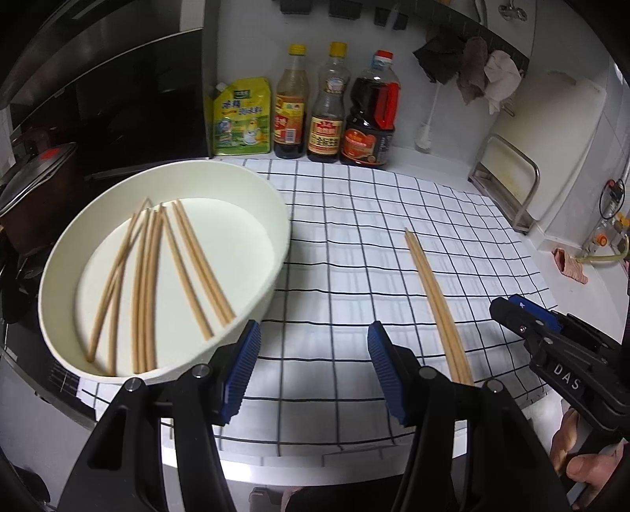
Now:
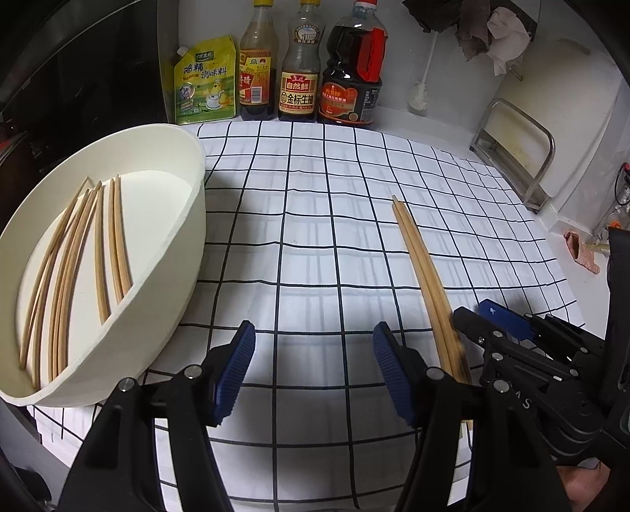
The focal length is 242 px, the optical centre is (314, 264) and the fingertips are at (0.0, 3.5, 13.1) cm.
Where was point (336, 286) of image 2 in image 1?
[369, 294]
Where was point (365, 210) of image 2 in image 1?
[385, 239]
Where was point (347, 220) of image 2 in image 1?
[373, 247]
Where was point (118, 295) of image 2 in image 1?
[215, 306]
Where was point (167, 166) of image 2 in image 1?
[230, 197]
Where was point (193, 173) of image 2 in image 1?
[256, 206]
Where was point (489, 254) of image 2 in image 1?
[479, 270]
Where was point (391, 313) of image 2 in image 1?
[407, 312]
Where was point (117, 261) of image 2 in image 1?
[205, 275]
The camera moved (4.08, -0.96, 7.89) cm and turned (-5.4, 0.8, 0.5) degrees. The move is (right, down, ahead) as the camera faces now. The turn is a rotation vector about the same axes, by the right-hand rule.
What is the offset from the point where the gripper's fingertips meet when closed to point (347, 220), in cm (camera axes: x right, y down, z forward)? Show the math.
In image 1: (373, 247)
Lens distortion: small
With the camera's turn undone = (373, 247) rotated by (5.4, -0.8, -0.5) degrees = (370, 223)
Disparity in x = 370 - 347 = 23 px
Pixels from centre = 370 - 314 = 56 px
Depth = (focal length · move right - pixels from centre · move ahead) / disparity = (242 · 4.08 - 56 · 7.89) / 23 = (987.36 - 441.84) / 23 = 545.52 / 23 = 23.7 cm
Right of the camera = (x - centre x) · depth / focal length = (347 - 314) · 23.7 / 242 = 3.2 cm
Down from the camera = (y - centre y) · depth / focal length = (220 - 264) · 23.7 / 242 = -4.3 cm
From the fingertips = (right, down, depth) - fingertips = (3.2, -4.3, 23.7) - (0.0, 3.5, 13.1) = (3.2, -7.8, 10.6) cm
Would the fingertips close on that exact spot? no
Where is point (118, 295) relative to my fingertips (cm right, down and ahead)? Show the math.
In image 1: (215, 306)
Lens distortion: too large to triangulate
Depth ≈ 13.0 cm
Right of the camera ≈ -14.0 cm
Down from the camera ≈ 2.2 cm
From the fingertips = (right, down, depth) - fingertips = (-14.0, 2.2, 13.0) - (0.0, 3.5, 13.1) = (-14.0, -1.3, -0.1) cm
Would the fingertips close on that exact spot? no
